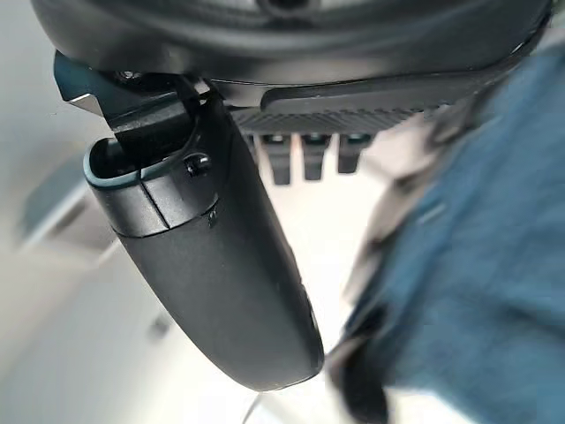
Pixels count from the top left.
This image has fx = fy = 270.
Report the depth value at the spot at pixel 155,143. (Unit: millimeters) A rough figure will do. Just the number.
=> 61
What's the depth of the spot at pixel 154,62 in this frame in millimeters? A rough figure will do. Just the number.
=> 51
What distance separates the spot at pixel 207,119 from the camera in millimeters? A rough figure will do. Just the number.
=> 62
